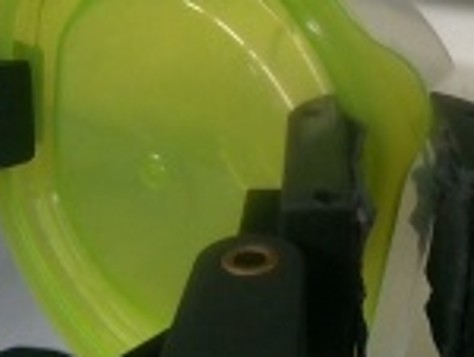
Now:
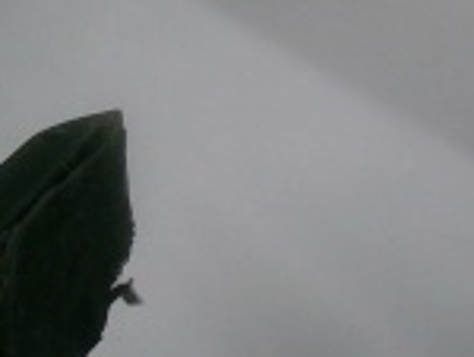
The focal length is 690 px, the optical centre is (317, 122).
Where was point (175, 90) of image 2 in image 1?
out of view
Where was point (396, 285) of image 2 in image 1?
out of view
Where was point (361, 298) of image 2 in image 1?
out of view
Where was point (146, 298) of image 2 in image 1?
out of view
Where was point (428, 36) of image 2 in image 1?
out of view
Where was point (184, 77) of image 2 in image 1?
out of view
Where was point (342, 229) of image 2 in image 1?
out of view
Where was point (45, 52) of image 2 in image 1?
out of view
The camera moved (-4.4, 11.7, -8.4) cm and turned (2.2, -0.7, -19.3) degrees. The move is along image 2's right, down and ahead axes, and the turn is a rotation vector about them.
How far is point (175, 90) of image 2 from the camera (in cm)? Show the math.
Match in image 1: out of view, so can't triangulate
Estimated depth ≈ 24.7 cm
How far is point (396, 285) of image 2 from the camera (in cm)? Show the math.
Match in image 1: out of view, so can't triangulate
Estimated depth ≈ 18.0 cm
